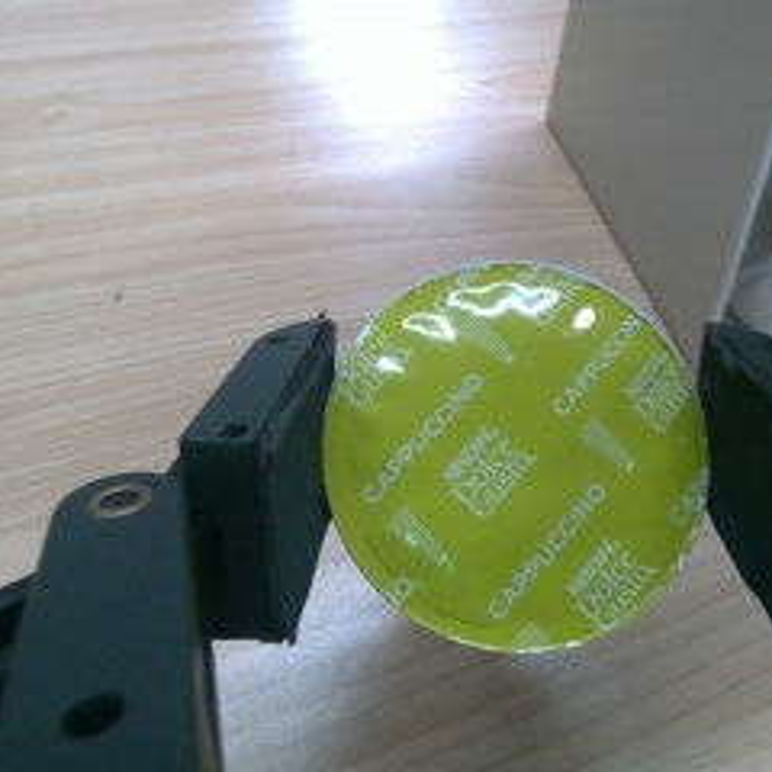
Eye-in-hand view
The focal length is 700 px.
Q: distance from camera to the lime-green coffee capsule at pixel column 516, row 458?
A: ~8.4 cm
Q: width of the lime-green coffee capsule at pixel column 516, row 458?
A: ~4.7 cm
